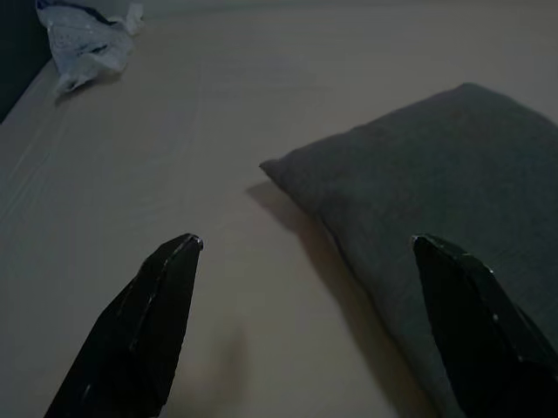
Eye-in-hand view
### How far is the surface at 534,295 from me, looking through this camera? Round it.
roughly 24 cm

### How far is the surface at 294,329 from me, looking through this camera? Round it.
roughly 34 cm

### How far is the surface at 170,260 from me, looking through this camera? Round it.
roughly 9 cm

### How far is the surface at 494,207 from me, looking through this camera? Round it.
roughly 28 cm

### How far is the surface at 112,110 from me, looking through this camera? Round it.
roughly 60 cm

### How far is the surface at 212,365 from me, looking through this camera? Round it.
roughly 33 cm

